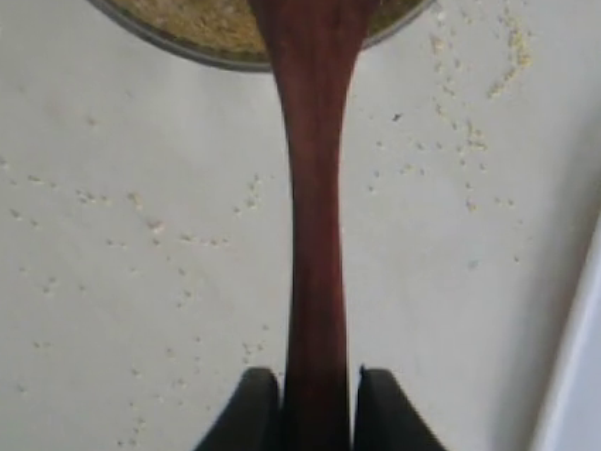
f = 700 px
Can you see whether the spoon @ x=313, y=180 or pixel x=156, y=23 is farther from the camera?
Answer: Pixel x=156, y=23
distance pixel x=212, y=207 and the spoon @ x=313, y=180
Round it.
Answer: 16 cm
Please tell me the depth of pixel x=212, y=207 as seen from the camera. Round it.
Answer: 27 cm
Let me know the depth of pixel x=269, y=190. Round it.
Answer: 27 cm
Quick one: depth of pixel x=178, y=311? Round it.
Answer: 28 cm
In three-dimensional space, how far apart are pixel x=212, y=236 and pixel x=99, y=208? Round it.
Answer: 4 cm
